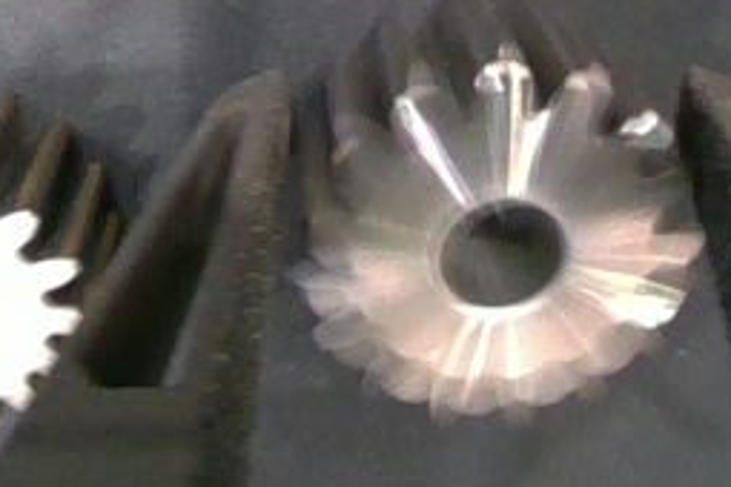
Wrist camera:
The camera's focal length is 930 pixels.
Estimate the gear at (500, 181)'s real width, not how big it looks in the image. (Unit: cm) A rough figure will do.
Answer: Approximately 4 centimeters.
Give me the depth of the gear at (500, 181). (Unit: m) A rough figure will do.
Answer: Approximately 0.11 meters.
